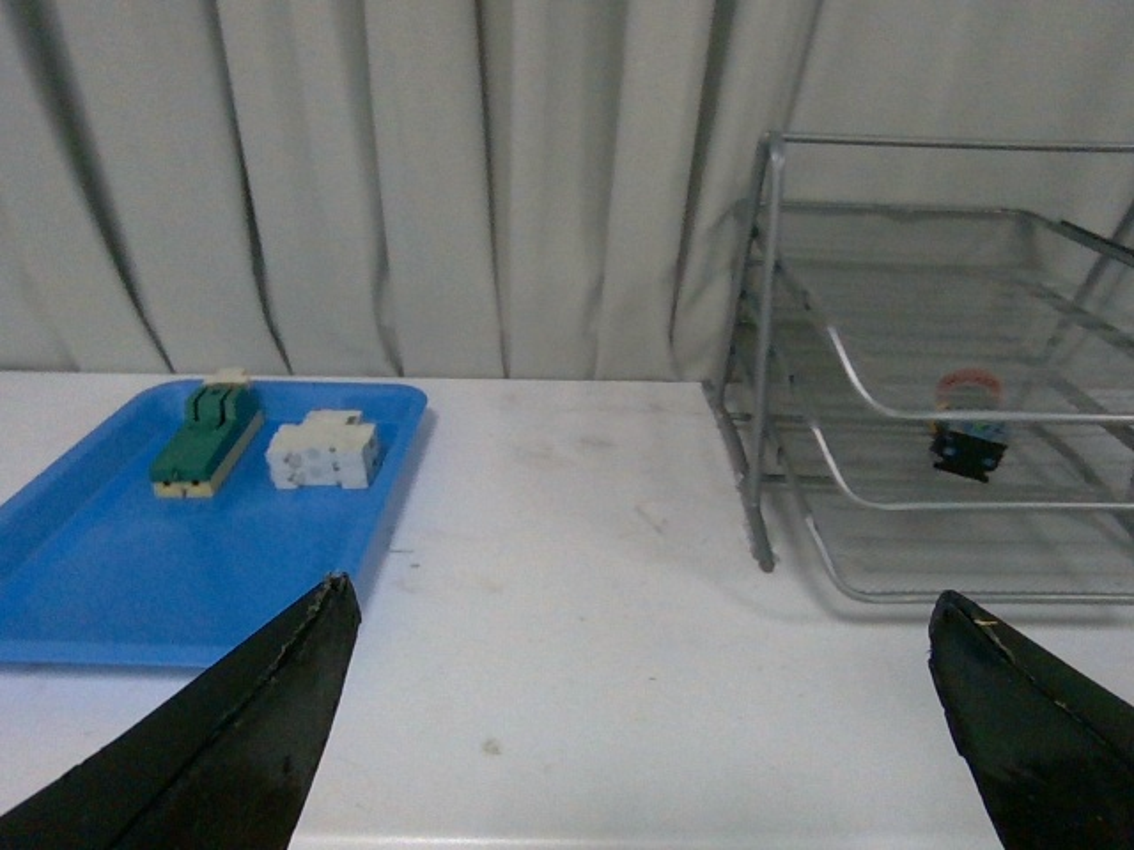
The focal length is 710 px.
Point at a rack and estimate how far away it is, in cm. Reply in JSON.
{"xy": [766, 356], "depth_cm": 50.7}
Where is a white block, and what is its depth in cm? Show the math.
Position in the image: (319, 454)
Edge pixels: (268, 449), (378, 449)
Size in pixels = 378 − 268 = 110 px
Real size ≈ 8.5 cm
Distance from the camera = focal length × real size / size in pixels = 710 × 8.5 / 110 = 54.9 cm
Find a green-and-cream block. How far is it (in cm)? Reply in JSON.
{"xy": [202, 440], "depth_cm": 58.5}
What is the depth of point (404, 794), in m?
0.36
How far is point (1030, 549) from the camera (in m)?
0.52
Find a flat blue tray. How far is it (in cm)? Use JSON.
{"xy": [105, 548], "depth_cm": 51.7}
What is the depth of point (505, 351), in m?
0.75
